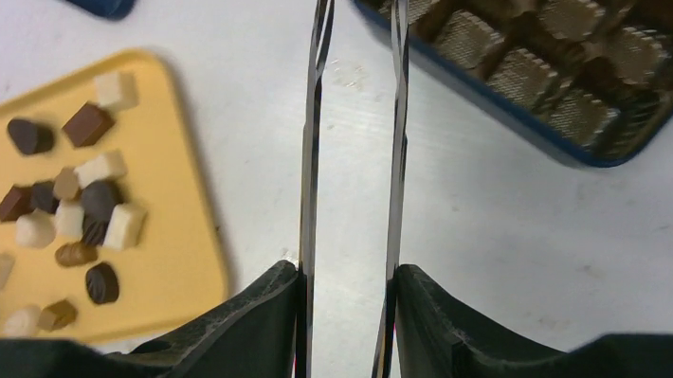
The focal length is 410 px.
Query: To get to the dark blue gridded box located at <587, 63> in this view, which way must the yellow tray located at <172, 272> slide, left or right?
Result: right
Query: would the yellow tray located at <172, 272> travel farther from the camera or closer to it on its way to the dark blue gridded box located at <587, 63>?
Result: closer
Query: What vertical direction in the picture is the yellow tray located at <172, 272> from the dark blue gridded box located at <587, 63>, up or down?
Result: down
